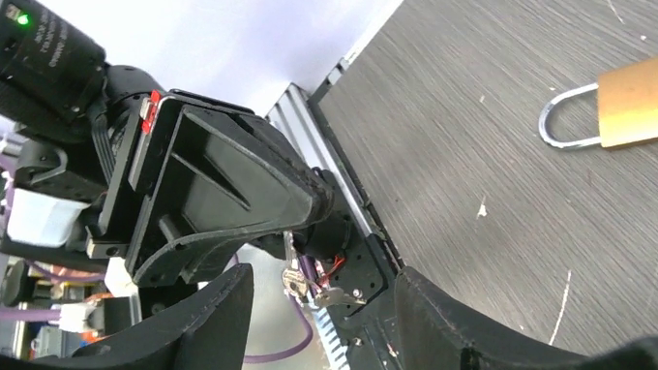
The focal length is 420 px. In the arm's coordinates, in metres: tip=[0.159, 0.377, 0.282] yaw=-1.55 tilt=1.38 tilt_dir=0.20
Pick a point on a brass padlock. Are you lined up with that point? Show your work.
Brass padlock: at (638, 96)
Spot straight below the gripper: (561, 349)
Error right in the picture ≈ 0.103 m
Error up in the picture ≈ 0.172 m
Picture right, in the arm's axes = (cos(yaw), sin(yaw)) = (cos(-1.55), sin(-1.55)) = (0.021, -1.000)
Picture up, in the arm's axes = (-sin(yaw), cos(yaw)) = (1.000, 0.021)
Move = error right × picture right + error up × picture up = 0.103 × (0.021, -1.000) + 0.172 × (1.000, 0.021) = (0.174, -0.099) m
New position = tip + move = (0.159, 0.377) + (0.174, -0.099) = (0.333, 0.278) m
Distance to move = √(0.174² + (-0.099)²) = 0.200 m
Lined up (within 0.02 m)? 0.200 ≥ 0.02, so no
